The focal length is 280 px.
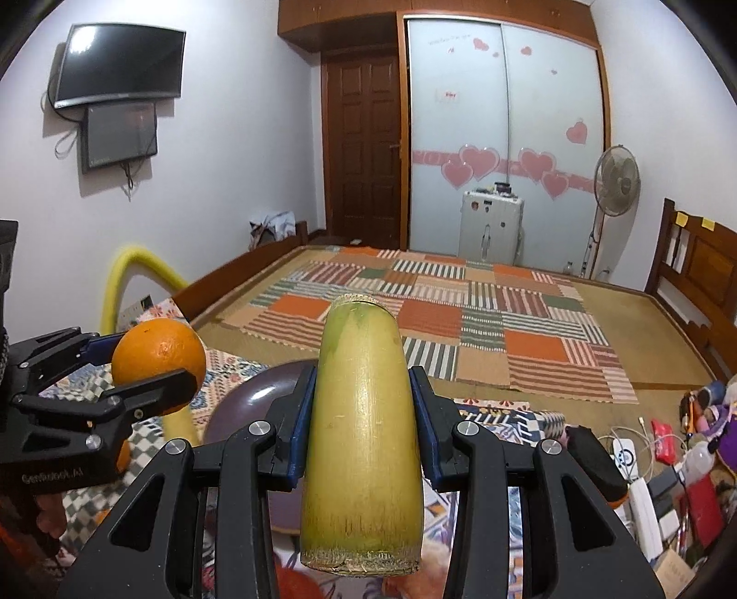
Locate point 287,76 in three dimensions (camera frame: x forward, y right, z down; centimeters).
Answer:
(183.7, -63.9, -200.7)

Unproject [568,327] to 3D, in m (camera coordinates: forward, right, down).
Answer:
(0.714, 0.649, 0.066)

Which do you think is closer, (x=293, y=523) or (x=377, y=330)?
(x=377, y=330)

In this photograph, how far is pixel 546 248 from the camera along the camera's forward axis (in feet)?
5.708

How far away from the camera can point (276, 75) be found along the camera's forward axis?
1709mm

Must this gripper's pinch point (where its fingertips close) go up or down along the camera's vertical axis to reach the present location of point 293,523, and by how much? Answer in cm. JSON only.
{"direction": "down", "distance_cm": 11.3}

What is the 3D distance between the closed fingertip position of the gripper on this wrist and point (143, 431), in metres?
0.281

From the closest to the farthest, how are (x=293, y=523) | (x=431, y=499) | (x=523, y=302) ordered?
(x=293, y=523) → (x=431, y=499) → (x=523, y=302)

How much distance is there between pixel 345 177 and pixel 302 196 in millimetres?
468

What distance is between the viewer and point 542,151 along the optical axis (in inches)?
57.14

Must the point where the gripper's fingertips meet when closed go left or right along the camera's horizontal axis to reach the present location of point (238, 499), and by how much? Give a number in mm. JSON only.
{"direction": "left", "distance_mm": 29}

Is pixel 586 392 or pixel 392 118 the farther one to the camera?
pixel 392 118

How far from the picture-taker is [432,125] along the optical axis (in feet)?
5.458

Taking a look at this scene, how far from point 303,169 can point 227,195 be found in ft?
3.536

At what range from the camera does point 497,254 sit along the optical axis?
5.104ft

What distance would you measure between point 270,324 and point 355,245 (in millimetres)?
2086

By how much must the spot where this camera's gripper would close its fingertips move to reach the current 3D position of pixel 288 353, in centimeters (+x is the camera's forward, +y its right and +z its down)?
(54.0, -17.4, 7.7)

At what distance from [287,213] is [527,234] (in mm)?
1772

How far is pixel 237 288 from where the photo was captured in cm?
98.4

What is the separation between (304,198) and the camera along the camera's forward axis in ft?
8.445

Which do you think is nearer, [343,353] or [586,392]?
[343,353]

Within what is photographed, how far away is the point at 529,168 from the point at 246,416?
2109 millimetres

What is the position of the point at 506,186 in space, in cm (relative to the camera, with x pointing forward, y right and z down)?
(148.0, 90.4, -73.7)

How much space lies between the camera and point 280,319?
811mm

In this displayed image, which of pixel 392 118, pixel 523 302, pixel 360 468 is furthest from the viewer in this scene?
pixel 392 118

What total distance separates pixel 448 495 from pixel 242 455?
0.194 m

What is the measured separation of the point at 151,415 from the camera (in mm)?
99
